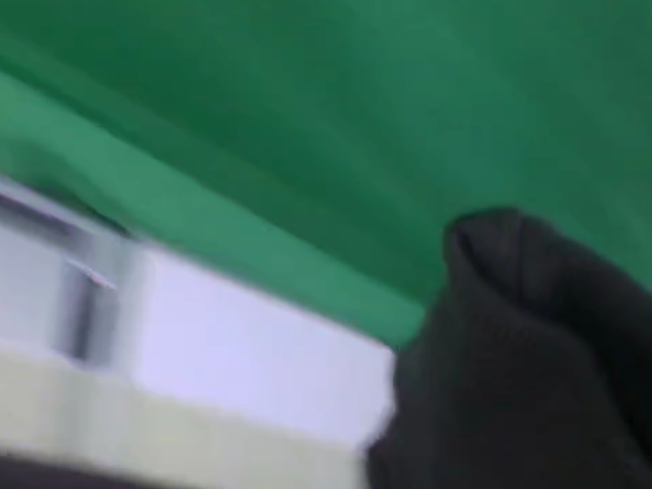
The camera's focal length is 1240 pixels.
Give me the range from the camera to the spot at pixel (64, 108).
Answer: 12.4 in
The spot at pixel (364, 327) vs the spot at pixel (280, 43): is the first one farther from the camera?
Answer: yes
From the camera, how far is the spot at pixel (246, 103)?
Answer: 13.0 in
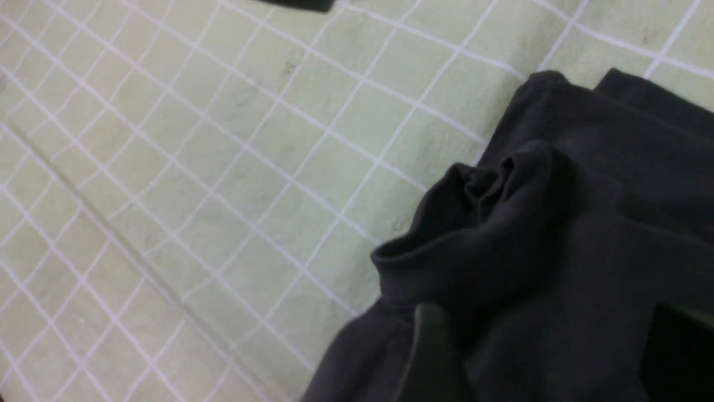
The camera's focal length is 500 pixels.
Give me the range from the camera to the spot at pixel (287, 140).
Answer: 13.1 in
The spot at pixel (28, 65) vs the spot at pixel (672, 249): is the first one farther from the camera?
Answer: yes
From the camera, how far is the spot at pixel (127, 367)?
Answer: 12.9 in
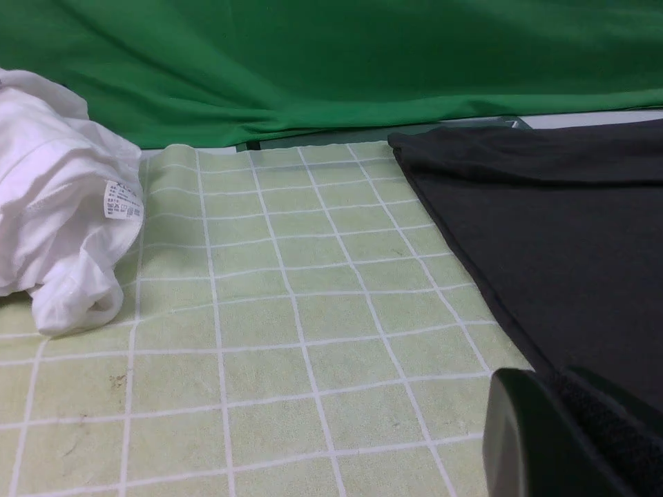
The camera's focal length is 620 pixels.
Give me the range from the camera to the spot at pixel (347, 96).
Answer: 25.7 in
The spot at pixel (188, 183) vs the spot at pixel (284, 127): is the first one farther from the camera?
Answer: no
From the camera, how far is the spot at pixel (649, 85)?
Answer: 28.3 in
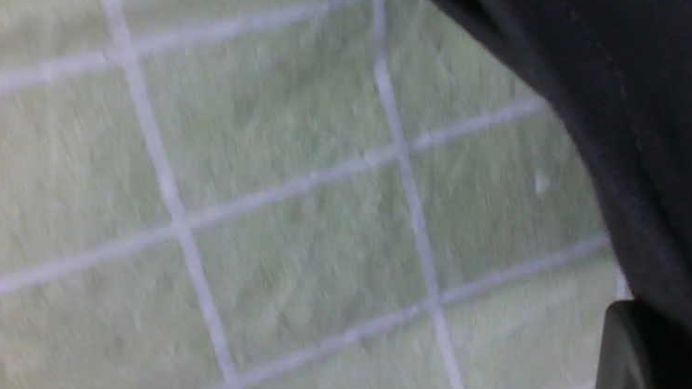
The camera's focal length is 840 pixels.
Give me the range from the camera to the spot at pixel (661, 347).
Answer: 4.0 in
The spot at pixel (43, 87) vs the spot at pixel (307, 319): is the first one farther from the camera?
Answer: no
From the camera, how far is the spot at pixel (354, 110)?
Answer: 6.8 in
